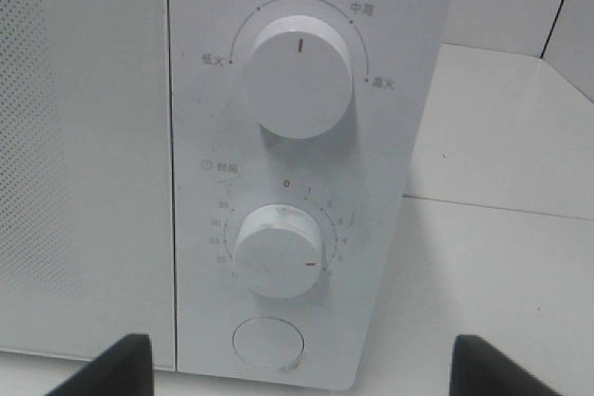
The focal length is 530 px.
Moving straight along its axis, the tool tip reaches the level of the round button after 12 cm.
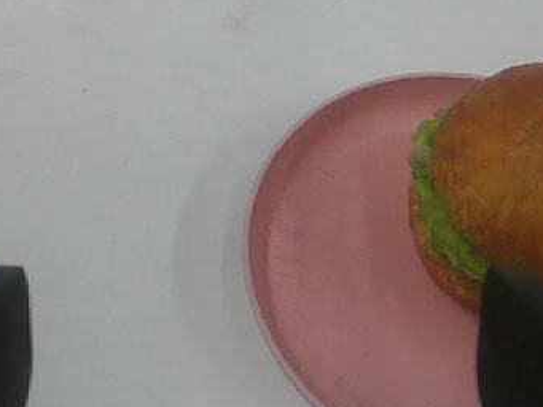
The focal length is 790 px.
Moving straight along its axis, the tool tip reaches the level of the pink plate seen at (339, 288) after 22 cm.
